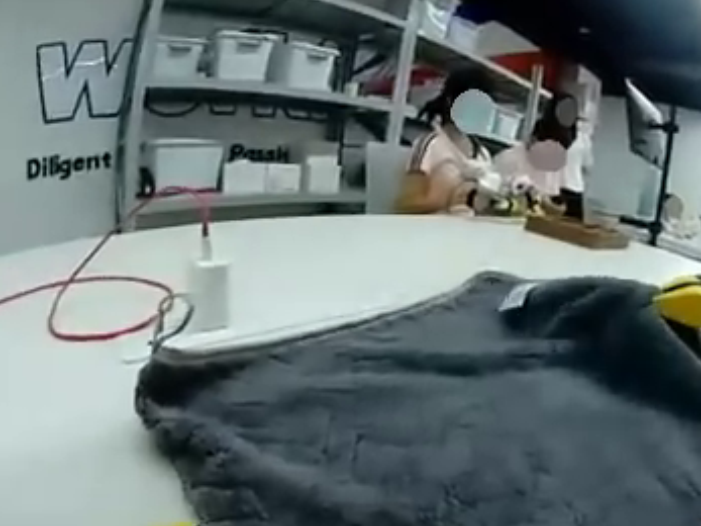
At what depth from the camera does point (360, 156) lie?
2848 mm

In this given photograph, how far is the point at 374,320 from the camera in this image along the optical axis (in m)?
0.327

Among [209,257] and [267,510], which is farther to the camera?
[209,257]

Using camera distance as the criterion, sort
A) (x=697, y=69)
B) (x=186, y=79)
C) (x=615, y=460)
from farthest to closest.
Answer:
(x=697, y=69) → (x=186, y=79) → (x=615, y=460)

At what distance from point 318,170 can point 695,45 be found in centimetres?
391.8

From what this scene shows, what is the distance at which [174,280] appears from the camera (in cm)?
49.8

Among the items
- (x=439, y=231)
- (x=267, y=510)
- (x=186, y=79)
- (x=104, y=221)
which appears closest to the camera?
(x=267, y=510)

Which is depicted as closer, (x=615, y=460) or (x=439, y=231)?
(x=615, y=460)

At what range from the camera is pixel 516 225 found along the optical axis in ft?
4.552

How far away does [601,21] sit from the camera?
321.7 cm

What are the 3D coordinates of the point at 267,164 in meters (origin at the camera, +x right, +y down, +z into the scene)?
(-0.477, -0.553, 2.341)

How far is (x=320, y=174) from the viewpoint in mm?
2615

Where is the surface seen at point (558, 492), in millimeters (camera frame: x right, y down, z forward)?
(93, 105, 160)

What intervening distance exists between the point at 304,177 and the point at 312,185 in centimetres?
7.6

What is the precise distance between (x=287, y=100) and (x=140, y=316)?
2.247 m

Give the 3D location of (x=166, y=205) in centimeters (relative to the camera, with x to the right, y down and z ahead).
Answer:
(-91.6, -31.2, 197.8)

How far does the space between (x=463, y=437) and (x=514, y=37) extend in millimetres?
4631

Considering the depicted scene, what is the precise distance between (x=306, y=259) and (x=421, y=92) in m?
2.811

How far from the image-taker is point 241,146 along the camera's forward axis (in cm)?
263.7

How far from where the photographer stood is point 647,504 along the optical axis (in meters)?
0.141

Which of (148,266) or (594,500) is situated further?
(148,266)

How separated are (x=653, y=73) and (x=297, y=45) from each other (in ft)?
14.206

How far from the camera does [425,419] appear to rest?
0.722ft
